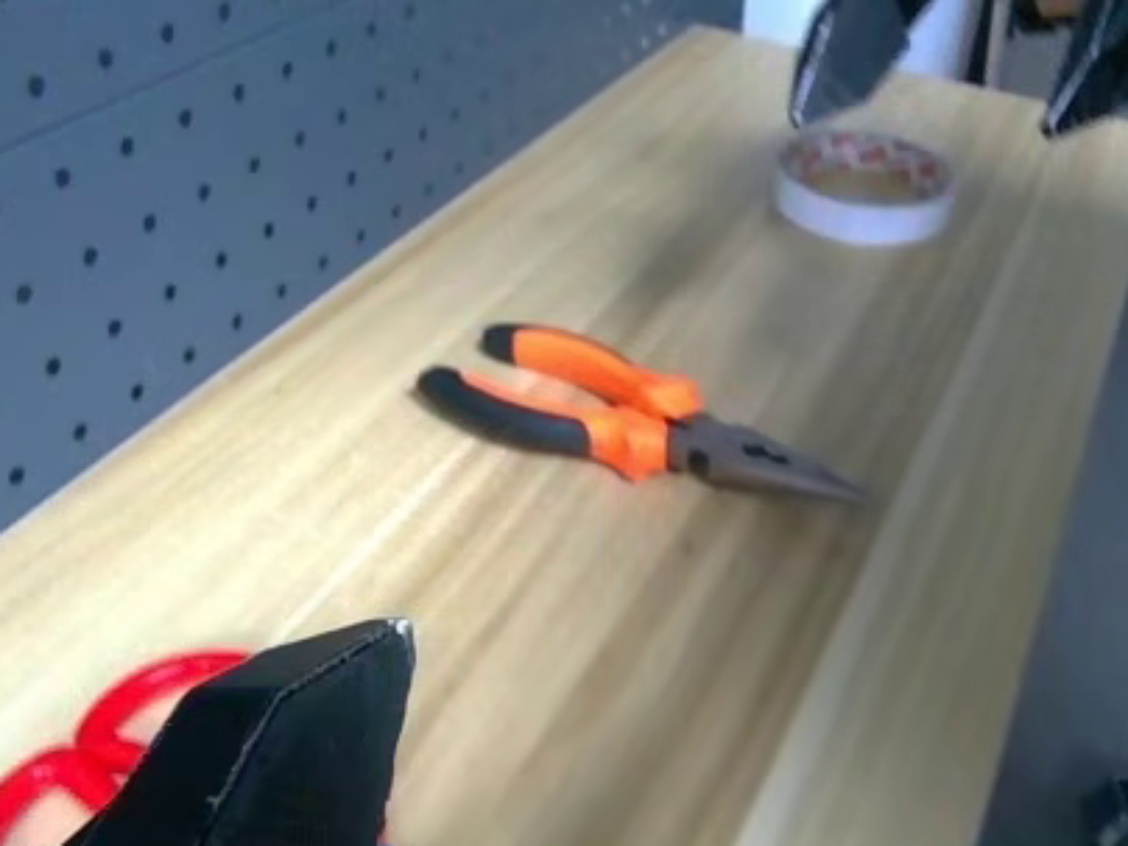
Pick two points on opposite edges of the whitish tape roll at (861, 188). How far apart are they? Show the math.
Physical span ≈ 8.2 cm
Edges: (777, 188), (950, 188)
Span in pixels = 950 - 777 = 173 px
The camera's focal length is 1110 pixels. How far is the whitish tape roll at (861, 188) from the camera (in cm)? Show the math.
Depth = focal length * physical span / span in pixels = 1110 * 8.2 / 173 = 52.6 cm
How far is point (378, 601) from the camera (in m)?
0.32
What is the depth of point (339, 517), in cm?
34.1
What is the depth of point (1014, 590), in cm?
33.5
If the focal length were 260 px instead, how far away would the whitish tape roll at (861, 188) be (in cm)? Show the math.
Depth = focal length * physical span / span in pixels = 260 * 8.2 / 173 = 12.3 cm
